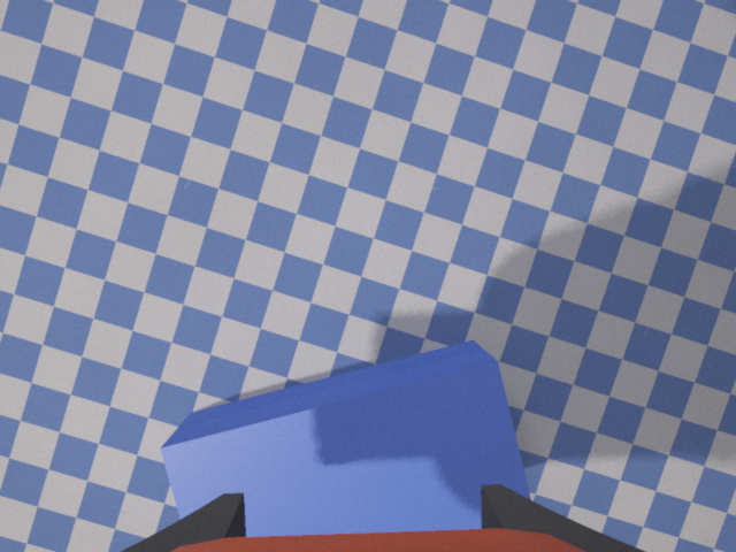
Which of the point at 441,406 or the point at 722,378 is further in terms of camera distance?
the point at 722,378

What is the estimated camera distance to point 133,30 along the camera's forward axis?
21.1 cm

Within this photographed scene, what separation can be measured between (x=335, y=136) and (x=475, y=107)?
0.05 metres

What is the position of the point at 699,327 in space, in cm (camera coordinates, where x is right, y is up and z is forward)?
(11.6, -1.8, 22.4)

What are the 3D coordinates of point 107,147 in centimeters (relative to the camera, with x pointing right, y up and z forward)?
(-8.7, 4.3, 21.3)

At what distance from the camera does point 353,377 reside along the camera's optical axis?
0.21 meters

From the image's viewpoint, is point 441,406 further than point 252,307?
No

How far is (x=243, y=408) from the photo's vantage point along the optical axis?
0.21 metres

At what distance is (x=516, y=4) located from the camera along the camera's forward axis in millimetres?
214

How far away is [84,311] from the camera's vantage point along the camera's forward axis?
0.22 meters

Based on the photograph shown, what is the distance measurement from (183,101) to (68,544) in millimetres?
158

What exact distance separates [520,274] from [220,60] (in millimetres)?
124

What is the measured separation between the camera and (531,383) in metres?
0.22

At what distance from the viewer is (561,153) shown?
218 millimetres

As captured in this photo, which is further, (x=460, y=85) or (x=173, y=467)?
(x=460, y=85)

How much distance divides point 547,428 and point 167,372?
13.4 cm

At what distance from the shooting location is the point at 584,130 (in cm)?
21.8
